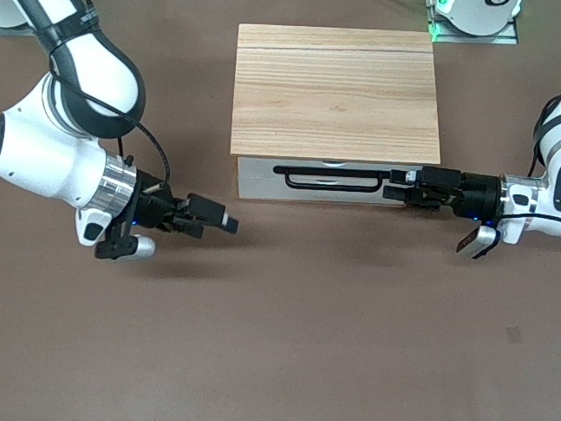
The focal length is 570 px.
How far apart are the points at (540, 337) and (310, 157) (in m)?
0.55
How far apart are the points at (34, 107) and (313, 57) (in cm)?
50.4
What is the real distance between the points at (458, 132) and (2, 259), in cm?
95.8
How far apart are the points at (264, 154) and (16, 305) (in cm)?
54.8
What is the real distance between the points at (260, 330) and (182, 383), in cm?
17.1
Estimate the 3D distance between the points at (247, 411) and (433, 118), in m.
0.60
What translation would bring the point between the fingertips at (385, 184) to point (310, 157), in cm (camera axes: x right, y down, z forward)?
-12.5, -4.4, -0.7
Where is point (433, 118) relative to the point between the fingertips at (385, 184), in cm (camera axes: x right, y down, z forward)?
8.3, -11.1, 0.6
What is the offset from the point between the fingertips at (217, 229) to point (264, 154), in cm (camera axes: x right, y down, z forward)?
7.6, -12.3, 4.1
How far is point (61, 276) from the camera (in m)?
1.08
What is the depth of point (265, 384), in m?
1.02
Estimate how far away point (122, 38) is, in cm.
126.2
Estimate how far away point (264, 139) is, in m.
0.94
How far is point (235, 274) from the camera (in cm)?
108.6
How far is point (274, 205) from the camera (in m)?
1.13
